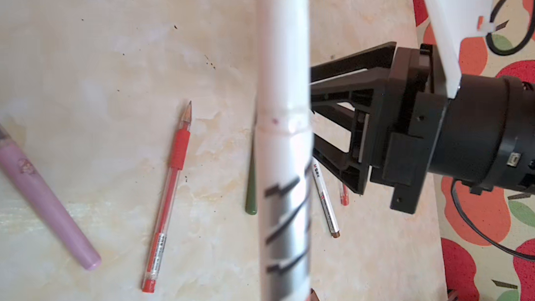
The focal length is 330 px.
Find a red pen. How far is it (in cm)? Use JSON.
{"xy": [180, 145], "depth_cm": 25.3}
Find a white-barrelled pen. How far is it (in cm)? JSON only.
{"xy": [284, 103], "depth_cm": 5.4}
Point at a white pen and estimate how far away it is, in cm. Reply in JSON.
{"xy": [326, 202], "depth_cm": 39.5}
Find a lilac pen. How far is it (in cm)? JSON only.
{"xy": [8, 155], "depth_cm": 17.3}
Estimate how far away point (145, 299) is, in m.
0.23
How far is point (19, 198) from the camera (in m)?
0.18
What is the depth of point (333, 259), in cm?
40.0
